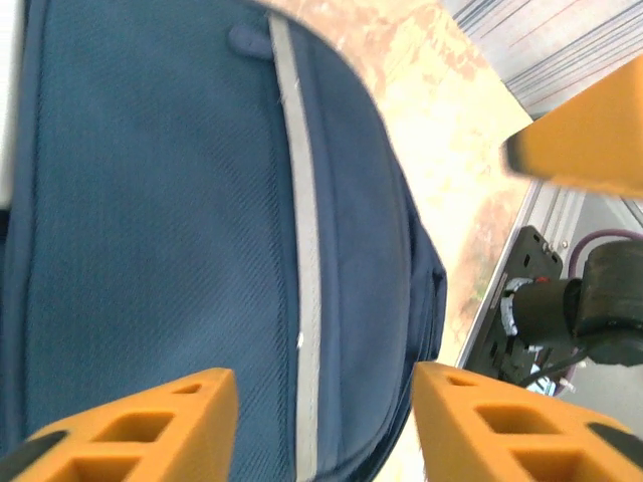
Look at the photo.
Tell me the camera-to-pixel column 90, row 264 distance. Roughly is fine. approx. 15 cm
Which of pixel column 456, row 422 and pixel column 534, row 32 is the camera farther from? pixel column 534, row 32
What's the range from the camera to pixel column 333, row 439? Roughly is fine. approx. 17 cm
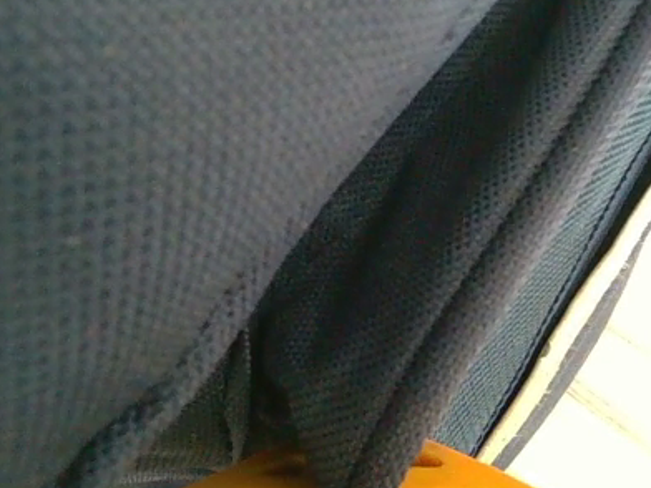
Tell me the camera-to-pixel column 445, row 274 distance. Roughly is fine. approx. 7 cm
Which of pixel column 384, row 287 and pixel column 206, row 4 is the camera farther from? pixel column 384, row 287
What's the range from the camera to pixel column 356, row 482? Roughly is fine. approx. 7 cm
